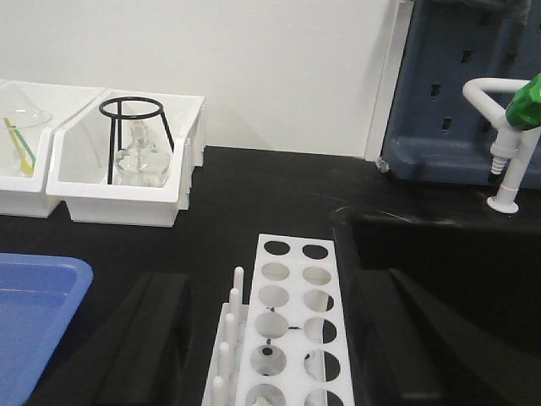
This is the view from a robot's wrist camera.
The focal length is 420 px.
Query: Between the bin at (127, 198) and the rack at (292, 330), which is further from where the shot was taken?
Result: bin
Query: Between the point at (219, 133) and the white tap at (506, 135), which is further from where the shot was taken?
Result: point at (219, 133)
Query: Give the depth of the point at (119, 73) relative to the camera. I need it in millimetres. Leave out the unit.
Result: 721
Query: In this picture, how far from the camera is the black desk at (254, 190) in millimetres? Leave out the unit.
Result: 648
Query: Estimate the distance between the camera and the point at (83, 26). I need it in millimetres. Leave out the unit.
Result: 684
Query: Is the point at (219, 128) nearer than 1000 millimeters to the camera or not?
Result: yes
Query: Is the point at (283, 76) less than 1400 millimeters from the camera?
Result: yes
